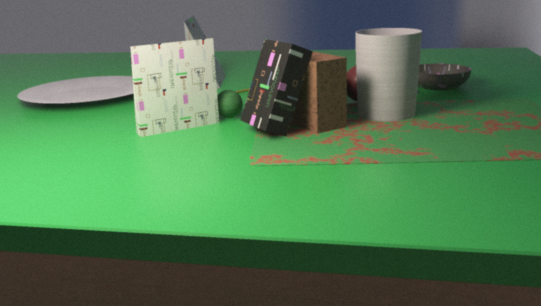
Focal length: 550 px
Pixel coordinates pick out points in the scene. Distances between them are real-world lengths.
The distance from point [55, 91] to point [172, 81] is 37 cm.
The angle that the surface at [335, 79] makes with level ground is 90 deg.
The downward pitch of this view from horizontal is 19 deg.
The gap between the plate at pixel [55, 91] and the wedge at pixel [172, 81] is 17 cm.
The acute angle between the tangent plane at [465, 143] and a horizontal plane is 0 deg.
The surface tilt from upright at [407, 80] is 3 deg.
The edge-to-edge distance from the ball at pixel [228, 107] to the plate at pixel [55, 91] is 18 cm.
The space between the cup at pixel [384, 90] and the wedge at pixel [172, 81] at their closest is 19 cm.
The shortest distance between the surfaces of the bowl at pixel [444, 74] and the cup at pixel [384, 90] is 12 cm.
